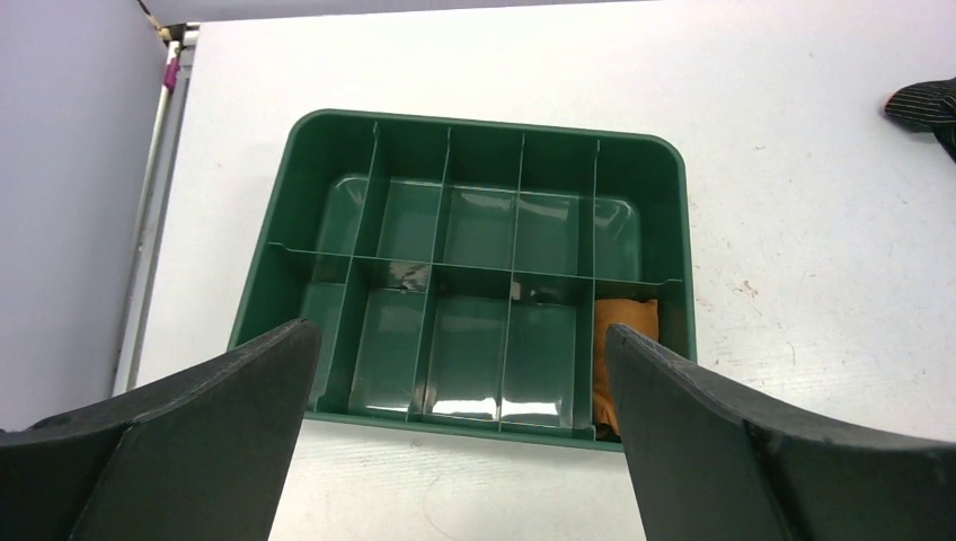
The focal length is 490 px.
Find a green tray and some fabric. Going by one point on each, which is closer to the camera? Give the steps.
Green tray: pixel (452, 233), depth ≈ 44.2 cm
Fabric: pixel (616, 310), depth ≈ 36.8 cm
Comparison: 36.8 < 44.2
Answer: fabric
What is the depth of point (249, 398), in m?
0.106
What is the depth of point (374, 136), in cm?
40.3
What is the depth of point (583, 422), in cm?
34.8
